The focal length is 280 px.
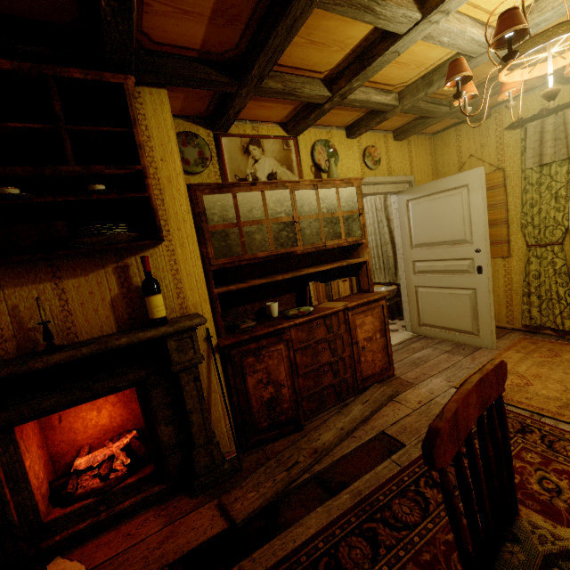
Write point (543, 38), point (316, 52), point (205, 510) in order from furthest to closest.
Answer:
point (316, 52) > point (205, 510) > point (543, 38)

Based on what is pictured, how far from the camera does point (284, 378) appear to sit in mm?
2436

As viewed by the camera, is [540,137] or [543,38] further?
[540,137]

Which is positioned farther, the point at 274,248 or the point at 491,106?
the point at 491,106

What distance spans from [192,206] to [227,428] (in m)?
1.80

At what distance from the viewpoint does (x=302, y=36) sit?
1.85 metres

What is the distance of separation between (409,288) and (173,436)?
3.55m

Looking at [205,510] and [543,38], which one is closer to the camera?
[543,38]

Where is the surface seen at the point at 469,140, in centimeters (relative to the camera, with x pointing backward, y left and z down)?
(-389, -252, -197)

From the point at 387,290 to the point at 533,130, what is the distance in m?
2.80

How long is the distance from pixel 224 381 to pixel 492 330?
3.10m

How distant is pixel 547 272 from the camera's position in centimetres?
337

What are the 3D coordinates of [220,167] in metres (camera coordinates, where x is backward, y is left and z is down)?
(-2.77, 0.63, -1.14)

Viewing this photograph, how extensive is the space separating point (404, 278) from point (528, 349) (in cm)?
164

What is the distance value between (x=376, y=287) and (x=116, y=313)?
15.9ft

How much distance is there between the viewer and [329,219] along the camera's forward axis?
2.86m

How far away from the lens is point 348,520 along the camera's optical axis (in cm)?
164

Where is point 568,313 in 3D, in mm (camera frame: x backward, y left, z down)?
(-3281, -3266, 323)

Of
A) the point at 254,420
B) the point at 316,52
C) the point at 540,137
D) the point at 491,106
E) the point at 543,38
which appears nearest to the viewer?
the point at 543,38

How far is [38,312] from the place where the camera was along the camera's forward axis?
5.60 ft

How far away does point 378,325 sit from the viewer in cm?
305

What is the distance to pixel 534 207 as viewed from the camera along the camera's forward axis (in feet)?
11.0

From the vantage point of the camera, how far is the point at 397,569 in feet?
4.49
